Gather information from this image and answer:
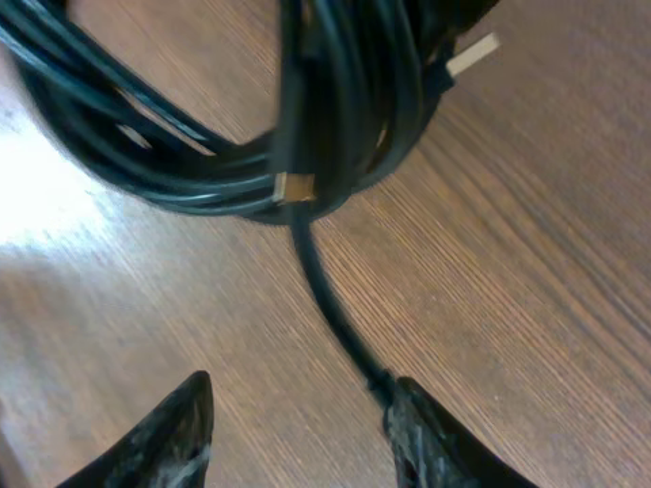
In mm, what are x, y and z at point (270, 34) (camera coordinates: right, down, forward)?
(-35, -134, 279)

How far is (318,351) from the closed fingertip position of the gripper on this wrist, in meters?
0.148

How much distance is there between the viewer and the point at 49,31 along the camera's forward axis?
0.331 feet

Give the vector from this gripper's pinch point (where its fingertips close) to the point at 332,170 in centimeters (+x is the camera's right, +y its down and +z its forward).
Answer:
(0.6, -5.1, 0.6)

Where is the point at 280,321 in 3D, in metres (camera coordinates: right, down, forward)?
(-0.026, 0.044, 0.248)

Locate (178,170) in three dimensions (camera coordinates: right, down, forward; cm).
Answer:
(-4.0, -2.0, 11.7)

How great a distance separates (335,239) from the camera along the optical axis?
0.820ft

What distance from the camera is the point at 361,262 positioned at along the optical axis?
24.5 cm

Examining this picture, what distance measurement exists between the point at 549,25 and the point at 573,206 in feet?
0.343

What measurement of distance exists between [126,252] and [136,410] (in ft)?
0.313

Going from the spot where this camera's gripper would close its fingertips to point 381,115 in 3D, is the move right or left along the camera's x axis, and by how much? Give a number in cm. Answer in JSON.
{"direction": "right", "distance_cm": 1.8}

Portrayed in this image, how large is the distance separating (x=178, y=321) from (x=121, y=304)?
4.1cm

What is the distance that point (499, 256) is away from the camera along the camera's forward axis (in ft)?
0.765

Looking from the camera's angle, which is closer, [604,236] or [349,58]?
[349,58]

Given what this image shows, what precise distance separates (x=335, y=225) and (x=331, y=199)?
144 millimetres

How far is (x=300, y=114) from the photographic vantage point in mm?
93

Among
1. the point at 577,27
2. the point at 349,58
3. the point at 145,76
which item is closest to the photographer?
the point at 349,58

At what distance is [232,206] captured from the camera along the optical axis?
0.117 meters

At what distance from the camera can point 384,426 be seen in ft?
0.751

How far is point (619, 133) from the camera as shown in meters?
0.233

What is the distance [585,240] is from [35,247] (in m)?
0.330

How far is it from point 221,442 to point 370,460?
0.082m

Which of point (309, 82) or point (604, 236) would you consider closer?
point (309, 82)

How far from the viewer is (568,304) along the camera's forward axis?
8.81 inches

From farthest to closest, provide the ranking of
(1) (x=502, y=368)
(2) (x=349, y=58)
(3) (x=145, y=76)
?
(3) (x=145, y=76) > (1) (x=502, y=368) > (2) (x=349, y=58)

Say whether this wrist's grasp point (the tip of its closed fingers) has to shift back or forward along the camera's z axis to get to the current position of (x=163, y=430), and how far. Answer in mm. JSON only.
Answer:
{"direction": "back", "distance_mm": 28}

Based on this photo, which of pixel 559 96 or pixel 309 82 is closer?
pixel 309 82
